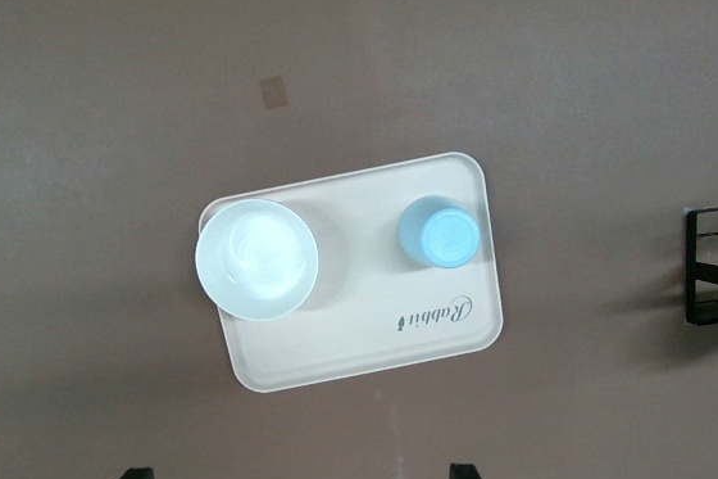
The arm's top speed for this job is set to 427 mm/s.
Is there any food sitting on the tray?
No, there isn't any food on it.
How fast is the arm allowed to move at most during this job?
The arm may move at up to 427 mm/s.
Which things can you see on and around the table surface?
Tray, bowl, blue cup, black rack-like object
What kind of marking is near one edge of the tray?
The word "Rabbit" in dark lettering
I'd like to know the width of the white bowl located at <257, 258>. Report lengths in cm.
11.8
